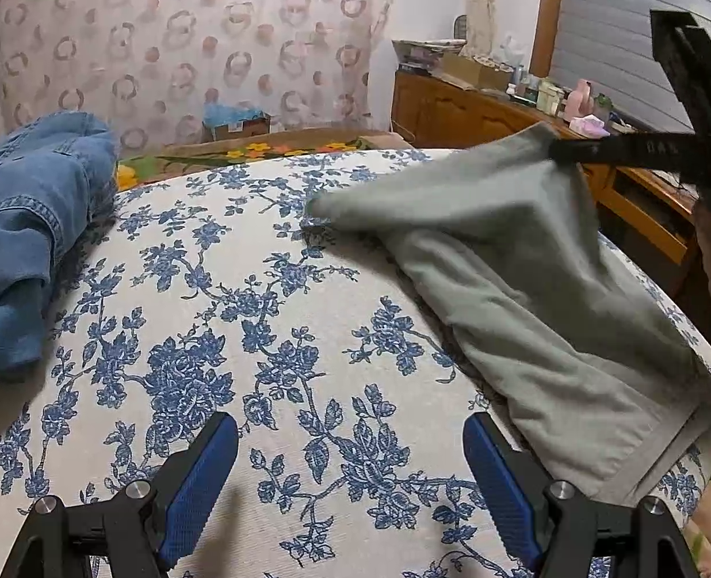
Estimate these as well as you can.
The estimated depth of the wooden dresser at pixel (503, 114) from the camera is 138.3 cm.
The Euclidean distance from the wooden dresser at pixel (503, 114) to the blue-flowered cover at pixel (267, 356) measures 163.6 cm.
The camera is separated from the blue-flowered cover at pixel (267, 356) by 17.1 cm.
The range from the camera to the point at (247, 485) is 12.0 cm.
The point at (316, 242) lies at roughly 25.1 cm from the camera.
The camera is separated from the point at (308, 432) by 14.2 cm.
